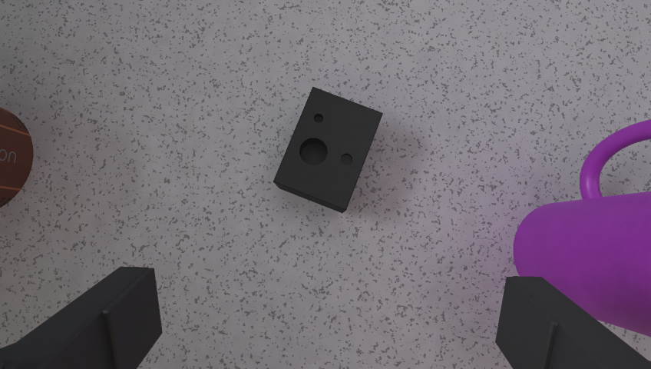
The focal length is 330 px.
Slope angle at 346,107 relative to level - 0 deg
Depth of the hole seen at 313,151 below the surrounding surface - 1.3 centimeters
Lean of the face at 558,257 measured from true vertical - 0 deg
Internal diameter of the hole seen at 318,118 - 0.6 centimeters
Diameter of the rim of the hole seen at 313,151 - 1.7 centimeters
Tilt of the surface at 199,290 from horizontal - 0 deg
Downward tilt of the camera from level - 82 deg
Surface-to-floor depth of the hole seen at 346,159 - 0.3 centimeters
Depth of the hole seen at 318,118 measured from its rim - 0.5 centimeters
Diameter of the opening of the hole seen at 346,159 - 0.7 centimeters
